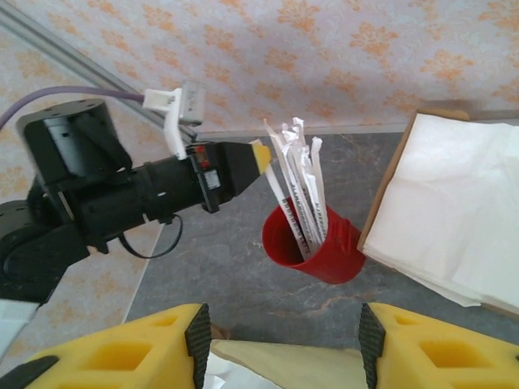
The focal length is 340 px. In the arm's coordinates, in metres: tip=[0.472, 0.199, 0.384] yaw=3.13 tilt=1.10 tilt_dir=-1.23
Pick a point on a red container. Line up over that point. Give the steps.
Red container: pixel (336, 262)
Where the gripper would land: (473, 367)
Offset right in the picture ≈ -0.122 m
Offset up in the picture ≈ 0.121 m
Picture right, in the arm's axes = (cos(yaw), sin(yaw)) = (cos(3.13), sin(3.13)) = (-1.000, 0.012)
Picture up, in the arm's axes = (-sin(yaw), cos(yaw)) = (-0.012, -1.000)
Move = offset right × picture right + offset up × picture up = -0.122 × (-1.000, 0.012) + 0.121 × (-0.012, -1.000) = (0.121, -0.122) m
Target = tip + move = (0.472, 0.199) + (0.121, -0.122) = (0.593, 0.077) m
Distance to move = √(0.121² + (-0.122)²) = 0.172 m
Lined up to begin with (within 0.02 m)? 0.172 ≥ 0.02, so no
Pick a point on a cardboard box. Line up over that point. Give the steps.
Cardboard box: pixel (453, 114)
Where the gripper would land: (473, 367)
Offset right in the picture ≈ 0.052 m (measured in the arm's xy plane; from this camera angle, the point appears left of the landing spot)
Offset up in the picture ≈ 0.284 m
Picture right, in the arm's axes = (cos(yaw), sin(yaw)) = (cos(3.13), sin(3.13)) = (-1.000, 0.012)
Picture up, in the arm's axes = (-sin(yaw), cos(yaw)) = (-0.012, -1.000)
Move = offset right × picture right + offset up × picture up = 0.052 × (-1.000, 0.012) + 0.284 × (-0.012, -1.000) = (-0.055, -0.283) m
Target = tip + move = (0.472, 0.199) + (-0.055, -0.283) = (0.417, -0.084) m
Distance to move = √((-0.055)² + (-0.283)²) = 0.288 m
Lined up to begin with (within 0.02 m)? 0.288 ≥ 0.02, so no
